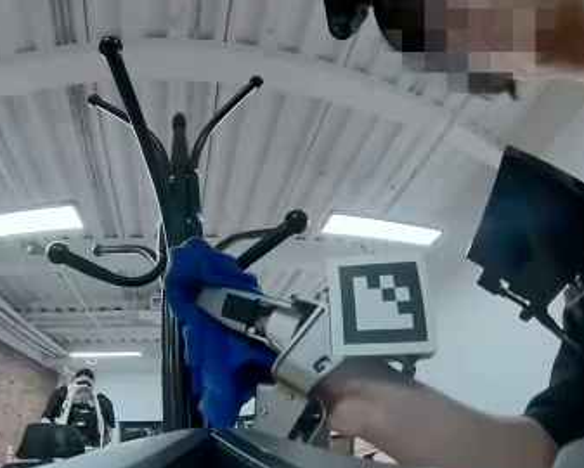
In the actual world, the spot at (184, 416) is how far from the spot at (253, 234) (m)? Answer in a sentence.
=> The Euclidean distance from the spot at (184, 416) to the spot at (253, 234) measures 0.267 metres.
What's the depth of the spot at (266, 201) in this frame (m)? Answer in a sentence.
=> The camera sees the spot at (266, 201) at a depth of 2.512 metres.
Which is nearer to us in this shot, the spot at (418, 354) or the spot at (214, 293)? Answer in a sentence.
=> Between the spot at (418, 354) and the spot at (214, 293), the one more in the foreground is the spot at (418, 354).
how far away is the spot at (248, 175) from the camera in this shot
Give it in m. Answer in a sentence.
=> Along the camera's viewing axis, the spot at (248, 175) is 2.218 metres out.
